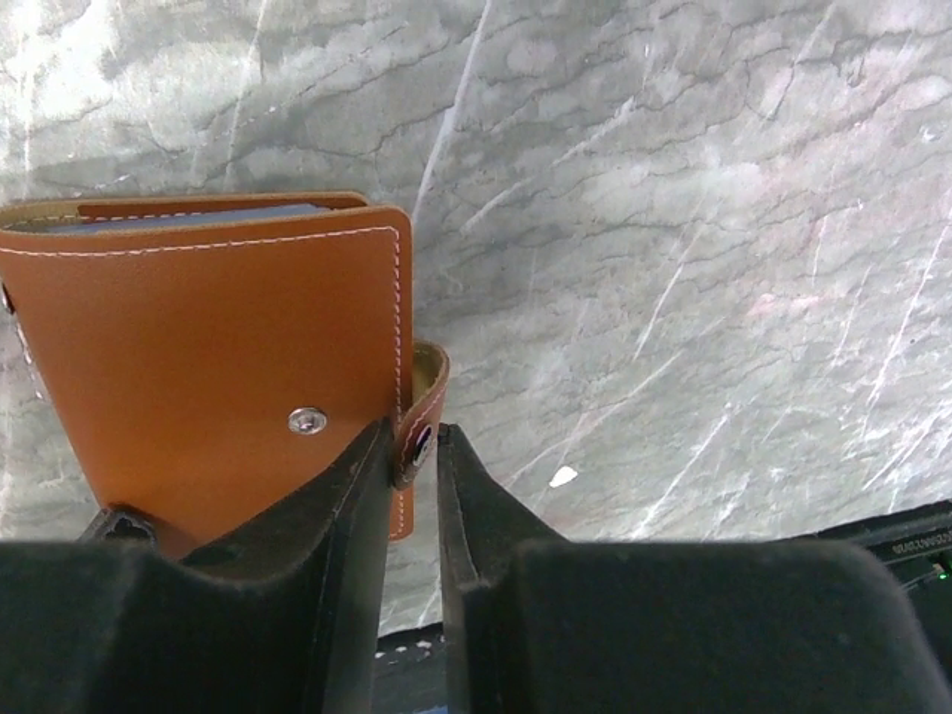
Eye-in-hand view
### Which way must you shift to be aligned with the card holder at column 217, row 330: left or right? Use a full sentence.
With respect to the fingers, the card holder at column 217, row 330 is located on the left.

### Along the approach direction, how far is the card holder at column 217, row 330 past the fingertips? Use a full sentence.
The approach depth from the fingertips to the card holder at column 217, row 330 is about 0.5 centimeters.

